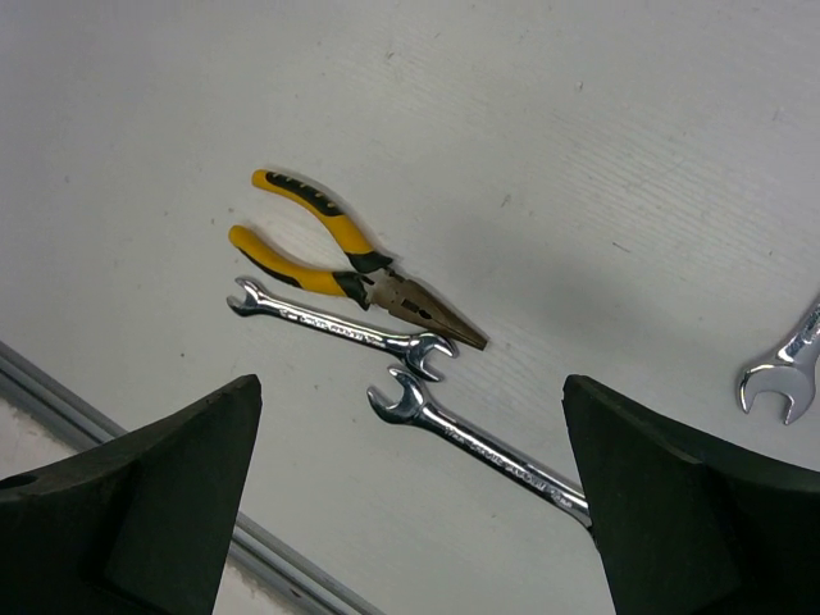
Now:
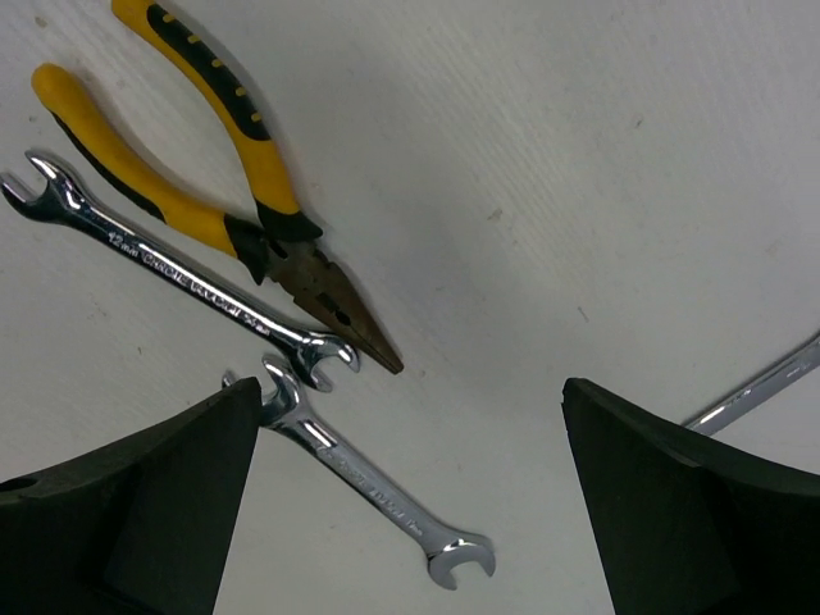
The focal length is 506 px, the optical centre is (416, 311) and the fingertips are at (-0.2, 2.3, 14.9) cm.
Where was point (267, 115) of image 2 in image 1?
[340, 202]
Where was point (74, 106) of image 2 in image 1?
[247, 241]
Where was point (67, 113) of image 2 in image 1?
[244, 245]
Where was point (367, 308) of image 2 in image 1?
[441, 302]
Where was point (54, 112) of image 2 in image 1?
[239, 247]
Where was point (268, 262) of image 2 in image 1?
[364, 291]
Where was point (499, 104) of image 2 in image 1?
[473, 128]
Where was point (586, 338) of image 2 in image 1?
[634, 267]
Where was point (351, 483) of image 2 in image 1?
[489, 462]
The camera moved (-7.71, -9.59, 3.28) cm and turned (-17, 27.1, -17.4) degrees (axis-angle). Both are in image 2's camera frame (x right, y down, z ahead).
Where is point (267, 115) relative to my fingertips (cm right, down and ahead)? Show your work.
Match in image 1: (340, 202)
Lens distortion: small
Without the rotation = (340, 202) rotated by (17, -27.1, 17.4) degrees = (105, -87)
Parallax in y = -87 - 115 = -202 px
Pixels from centre = -87 - 311 = -398 px
Depth = (focal length * move down - pixels from centre * move ahead) / parallax = (506 * (-9.59) - (-398) * 3.28) / (-202) = (-4852.54 - (-1305.44)) / (-202) = -3547.1 / (-202) = 17.6 cm
Right of the camera = (x - centre x) * depth / focal length = (267 - 416) * 17.6 / 506 = -5.2 cm
Down from the camera = (y - centre y) * depth / focal length = (115 - 311) * 17.6 / 506 = -6.8 cm
Offset = (right, down, depth) - fingertips = (-5.2, -6.8, 17.6) - (-0.2, 2.3, 14.9) = (-5.0, -9.1, 2.7) cm
Would closing now pinch that exact spot? no
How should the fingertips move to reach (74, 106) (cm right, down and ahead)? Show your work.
Match in image 1: (247, 241)
Lens distortion: small
Without the rotation = (247, 241) rotated by (17, -27.1, 17.4) degrees = (-70, -108)
Parallax in y = -108 - 106 = -214 px
Pixels from centre = -108 - 311 = -419 px
Depth = (focal length * move down - pixels from centre * move ahead) / parallax = (506 * (-9.59) - (-419) * 3.28) / (-214) = (-4852.54 - (-1374.32)) / (-214) = -3478.22 / (-214) = 16.3 cm
Right of the camera ~ -11.2 cm
Down from the camera ~ -6.7 cm
Offset = (right, down, depth) - fingertips = (-11.2, -6.7, 16.3) - (-0.2, 2.3, 14.9) = (-11.0, -9.0, 1.4) cm
Would closing now pinch that exact spot? no
